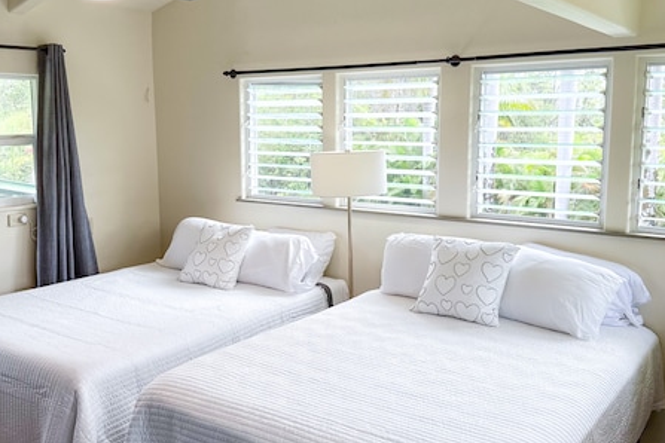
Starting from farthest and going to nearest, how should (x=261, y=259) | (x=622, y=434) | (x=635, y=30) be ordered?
1. (x=261, y=259)
2. (x=635, y=30)
3. (x=622, y=434)

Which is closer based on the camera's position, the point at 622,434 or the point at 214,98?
the point at 622,434

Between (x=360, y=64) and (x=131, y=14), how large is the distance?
1.86 metres

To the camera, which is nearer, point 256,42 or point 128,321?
point 128,321

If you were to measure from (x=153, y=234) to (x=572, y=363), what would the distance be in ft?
11.0

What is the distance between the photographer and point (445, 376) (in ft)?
7.79

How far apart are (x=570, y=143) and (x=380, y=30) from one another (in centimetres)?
125

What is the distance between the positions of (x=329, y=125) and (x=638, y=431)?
2.33 m

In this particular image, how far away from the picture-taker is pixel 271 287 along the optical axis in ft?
12.3

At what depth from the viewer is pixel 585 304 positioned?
2803mm

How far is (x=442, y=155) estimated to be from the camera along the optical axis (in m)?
3.59

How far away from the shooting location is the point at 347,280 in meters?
3.99

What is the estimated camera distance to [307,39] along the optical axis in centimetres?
396

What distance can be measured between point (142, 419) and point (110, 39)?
300cm

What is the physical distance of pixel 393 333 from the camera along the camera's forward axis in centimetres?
282

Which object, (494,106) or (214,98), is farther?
(214,98)

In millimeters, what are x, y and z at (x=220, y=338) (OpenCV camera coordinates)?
(-536, 559, 3084)

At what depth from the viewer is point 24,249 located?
4.06m

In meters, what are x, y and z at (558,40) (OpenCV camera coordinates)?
(1.11, -0.88, 3.13)

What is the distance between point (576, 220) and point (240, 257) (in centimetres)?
187

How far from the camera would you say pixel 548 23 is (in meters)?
3.14

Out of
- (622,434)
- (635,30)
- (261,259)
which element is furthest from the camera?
(261,259)

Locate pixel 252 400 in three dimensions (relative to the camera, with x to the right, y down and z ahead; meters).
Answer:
(-0.27, 0.60, 2.18)
